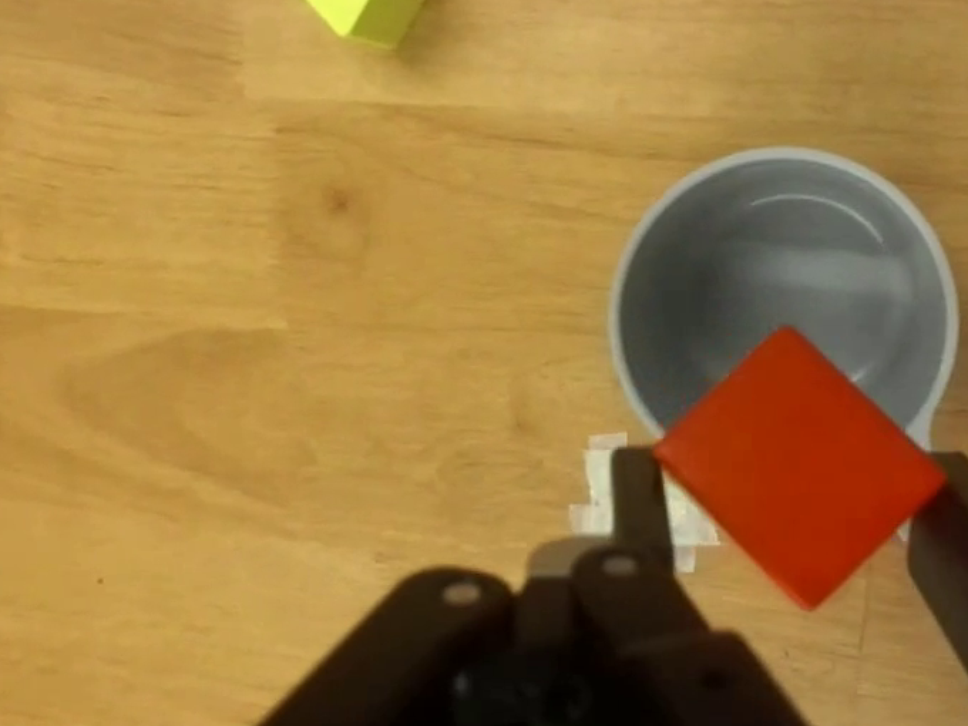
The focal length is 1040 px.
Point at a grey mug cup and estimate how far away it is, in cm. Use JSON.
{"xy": [782, 241], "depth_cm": 30.4}
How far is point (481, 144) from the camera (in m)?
0.328
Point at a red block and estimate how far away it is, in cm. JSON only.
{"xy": [787, 454], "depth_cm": 15.5}
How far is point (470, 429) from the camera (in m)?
0.351
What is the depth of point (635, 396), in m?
0.261
